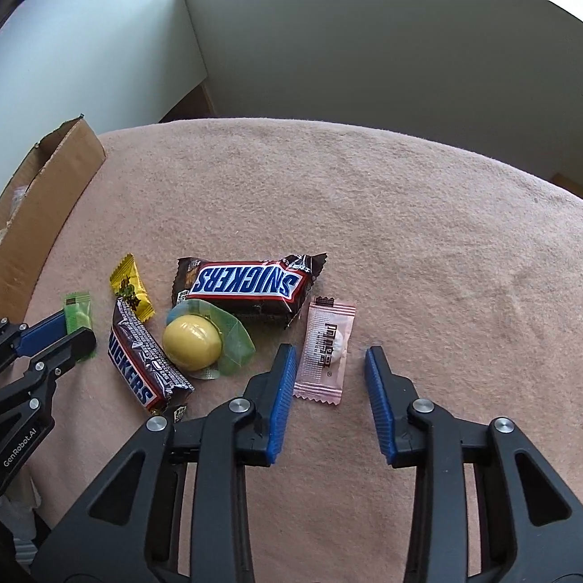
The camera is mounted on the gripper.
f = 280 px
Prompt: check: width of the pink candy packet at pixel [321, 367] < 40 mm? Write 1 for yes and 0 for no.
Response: 1

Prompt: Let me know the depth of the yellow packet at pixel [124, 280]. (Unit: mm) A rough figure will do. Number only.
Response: 138

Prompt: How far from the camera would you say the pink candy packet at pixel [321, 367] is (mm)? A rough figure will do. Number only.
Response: 123

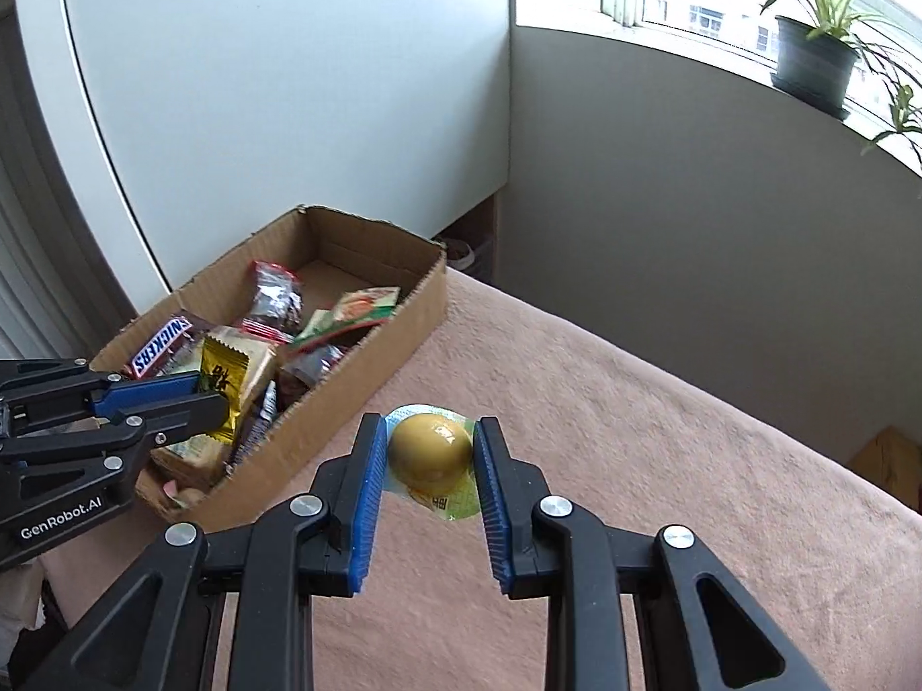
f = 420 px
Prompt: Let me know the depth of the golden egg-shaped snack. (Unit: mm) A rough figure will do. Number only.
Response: 107

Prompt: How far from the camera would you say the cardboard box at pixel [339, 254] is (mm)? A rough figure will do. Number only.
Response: 378

